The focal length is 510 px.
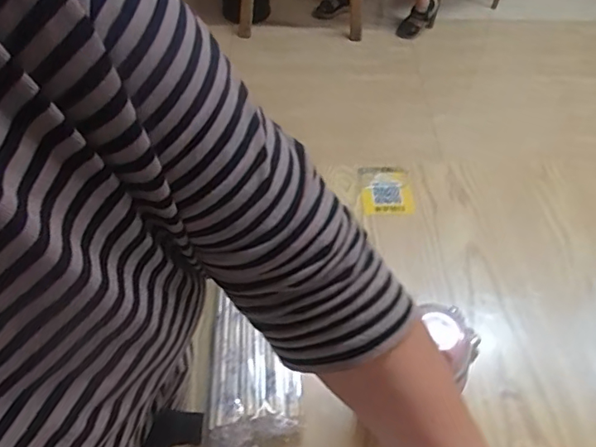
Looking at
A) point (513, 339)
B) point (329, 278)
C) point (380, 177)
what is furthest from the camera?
point (380, 177)

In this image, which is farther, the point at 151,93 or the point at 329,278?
the point at 329,278

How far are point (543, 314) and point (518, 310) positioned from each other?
30 mm

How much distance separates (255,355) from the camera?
1.831ft

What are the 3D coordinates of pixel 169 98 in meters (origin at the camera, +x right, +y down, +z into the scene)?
(-0.056, -0.054, 0.222)

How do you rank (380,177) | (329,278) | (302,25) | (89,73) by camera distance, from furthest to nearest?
(302,25)
(380,177)
(329,278)
(89,73)

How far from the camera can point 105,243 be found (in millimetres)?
237

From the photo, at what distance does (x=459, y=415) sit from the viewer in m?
0.334

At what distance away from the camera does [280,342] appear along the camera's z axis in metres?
0.337

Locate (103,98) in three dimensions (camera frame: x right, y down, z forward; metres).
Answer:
(-0.077, -0.049, 0.201)

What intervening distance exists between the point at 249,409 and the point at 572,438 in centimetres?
35.6

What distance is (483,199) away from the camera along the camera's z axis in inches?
30.19

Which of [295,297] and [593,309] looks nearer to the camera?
[295,297]

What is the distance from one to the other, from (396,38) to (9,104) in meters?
2.601

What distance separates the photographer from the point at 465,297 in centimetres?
66.7

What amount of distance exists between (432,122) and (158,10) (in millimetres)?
1955

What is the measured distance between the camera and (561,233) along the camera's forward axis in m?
0.749

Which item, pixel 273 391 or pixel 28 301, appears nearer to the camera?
pixel 28 301

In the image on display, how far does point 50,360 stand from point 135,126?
0.368 ft

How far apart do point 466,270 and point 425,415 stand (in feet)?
1.311

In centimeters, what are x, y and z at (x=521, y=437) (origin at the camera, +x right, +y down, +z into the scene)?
(24.3, 23.2, 55.5)

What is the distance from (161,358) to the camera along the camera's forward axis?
0.932 feet

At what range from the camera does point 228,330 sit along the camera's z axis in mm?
577
